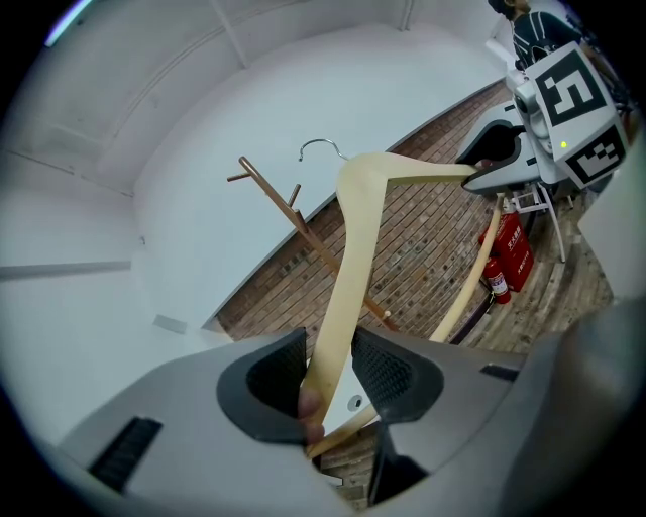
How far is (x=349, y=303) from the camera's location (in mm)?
96

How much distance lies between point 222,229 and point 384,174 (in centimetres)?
94.1

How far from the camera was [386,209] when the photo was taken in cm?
86.7

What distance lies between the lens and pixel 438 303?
0.869 m

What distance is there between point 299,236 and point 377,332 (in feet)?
2.825

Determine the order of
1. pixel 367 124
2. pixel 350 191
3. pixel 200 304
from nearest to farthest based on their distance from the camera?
1. pixel 350 191
2. pixel 367 124
3. pixel 200 304

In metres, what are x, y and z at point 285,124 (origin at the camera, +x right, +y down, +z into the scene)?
(-0.250, -0.822, 0.756)

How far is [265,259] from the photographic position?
2.649 feet

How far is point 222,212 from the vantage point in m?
0.787

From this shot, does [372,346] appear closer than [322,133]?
Yes

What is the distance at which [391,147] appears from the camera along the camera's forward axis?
75.3cm

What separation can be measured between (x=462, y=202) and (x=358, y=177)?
1244 millimetres

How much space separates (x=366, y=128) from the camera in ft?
2.428

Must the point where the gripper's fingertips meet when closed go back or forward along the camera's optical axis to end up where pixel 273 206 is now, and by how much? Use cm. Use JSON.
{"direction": "forward", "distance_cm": 66.4}

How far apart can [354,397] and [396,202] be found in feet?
3.266

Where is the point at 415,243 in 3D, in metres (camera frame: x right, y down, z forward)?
(0.556, -0.080, 0.863)

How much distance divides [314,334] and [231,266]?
657 mm

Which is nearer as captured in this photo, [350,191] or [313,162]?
[350,191]

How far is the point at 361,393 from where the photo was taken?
1.342ft

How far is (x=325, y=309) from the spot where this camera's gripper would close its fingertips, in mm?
841

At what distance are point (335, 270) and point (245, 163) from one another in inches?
20.48

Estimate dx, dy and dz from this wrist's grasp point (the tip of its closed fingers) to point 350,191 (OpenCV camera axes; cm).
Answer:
(1.2, -10.5, 0.4)

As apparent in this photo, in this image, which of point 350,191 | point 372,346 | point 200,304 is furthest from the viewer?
point 200,304

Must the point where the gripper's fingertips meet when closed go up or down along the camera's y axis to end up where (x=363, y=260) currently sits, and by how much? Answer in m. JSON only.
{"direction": "up", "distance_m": 0.051}

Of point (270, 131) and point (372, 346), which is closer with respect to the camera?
point (372, 346)

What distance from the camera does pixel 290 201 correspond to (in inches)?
19.18

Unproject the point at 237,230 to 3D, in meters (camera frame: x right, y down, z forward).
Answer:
(-0.496, -0.147, 0.786)
